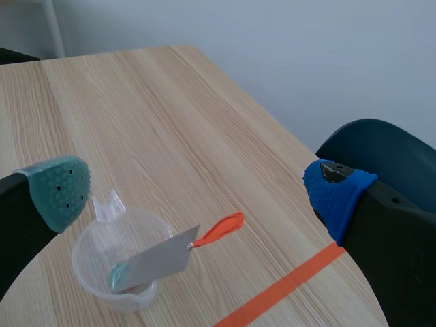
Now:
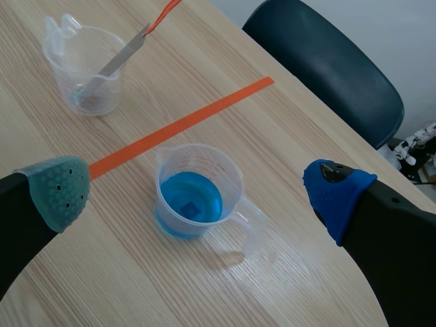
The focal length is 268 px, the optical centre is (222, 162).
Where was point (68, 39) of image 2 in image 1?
[109, 224]
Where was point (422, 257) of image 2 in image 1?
on the gripper
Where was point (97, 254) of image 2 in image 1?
out of view
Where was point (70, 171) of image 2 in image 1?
on the gripper
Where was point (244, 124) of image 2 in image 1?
[325, 316]
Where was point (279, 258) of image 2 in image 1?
out of view
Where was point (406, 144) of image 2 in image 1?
out of view
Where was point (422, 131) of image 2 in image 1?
out of view
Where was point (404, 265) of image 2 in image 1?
on the gripper
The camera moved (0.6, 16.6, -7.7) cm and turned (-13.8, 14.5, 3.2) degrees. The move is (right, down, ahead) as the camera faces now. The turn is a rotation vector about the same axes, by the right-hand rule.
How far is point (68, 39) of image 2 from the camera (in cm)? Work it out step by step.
In image 1: (109, 224)
Lens distortion: small
With the camera's turn undone = (109, 224) rotated by (13.8, -14.5, -3.2) degrees = (25, 171)
Disparity in y = 171 - 39 = 132 px
Pixels from centre = 171 - 162 = 9 px
Depth = (focal length * move down - pixels from centre * move ahead) / disparity = (268 * 16.6 - 9 * (-7.7)) / 132 = (4448.8 - (-69.3)) / 132 = 4518.1 / 132 = 34.2 cm
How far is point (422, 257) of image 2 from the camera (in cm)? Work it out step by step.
In image 1: it moves with the camera, so can't triangulate
Depth ≈ 6.5 cm
